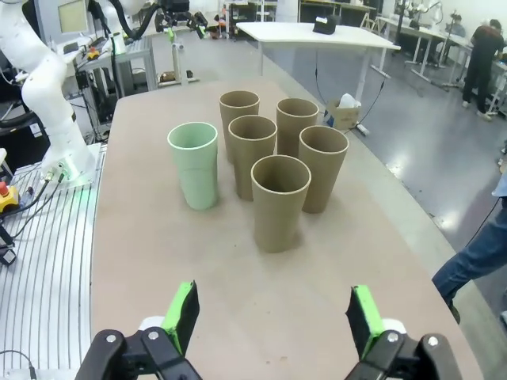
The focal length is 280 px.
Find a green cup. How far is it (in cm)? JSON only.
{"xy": [187, 156], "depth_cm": 46.1}
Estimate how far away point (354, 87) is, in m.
3.26
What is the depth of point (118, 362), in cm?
7.5
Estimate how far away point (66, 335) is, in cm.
48.7
